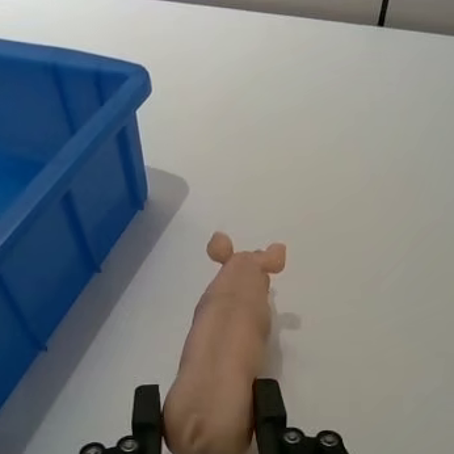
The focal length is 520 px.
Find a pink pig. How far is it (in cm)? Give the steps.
Location: (207, 413)
Edges: (181, 354), (261, 370)
Span in the image = sqrt((261 - 181)^2 + (370 - 354)^2) = 82 px
Physical span: about 2.8 cm
Depth = focal length * physical span / span in the image = 520 * 2.8 / 82 = 17.8 cm
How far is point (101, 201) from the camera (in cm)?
23.8
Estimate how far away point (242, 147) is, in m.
0.310
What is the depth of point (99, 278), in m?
0.251
